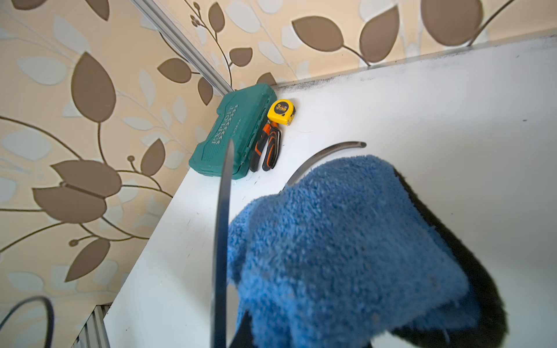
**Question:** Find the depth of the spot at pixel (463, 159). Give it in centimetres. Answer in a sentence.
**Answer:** From where the picture was taken, the spot at pixel (463, 159) is about 24.3 cm away.

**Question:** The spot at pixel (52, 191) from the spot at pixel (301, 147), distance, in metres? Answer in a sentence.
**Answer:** As the crow flies, the spot at pixel (52, 191) to the spot at pixel (301, 147) is 0.597 m.

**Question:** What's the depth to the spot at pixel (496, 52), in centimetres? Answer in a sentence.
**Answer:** The range from the camera to the spot at pixel (496, 52) is 28.1 cm.

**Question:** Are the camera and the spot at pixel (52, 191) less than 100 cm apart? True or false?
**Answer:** true

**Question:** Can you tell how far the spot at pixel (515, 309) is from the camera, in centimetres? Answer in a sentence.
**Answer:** From the viewpoint of this photo, the spot at pixel (515, 309) is 17.1 cm away.

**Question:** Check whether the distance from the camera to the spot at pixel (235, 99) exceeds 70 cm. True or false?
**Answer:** false

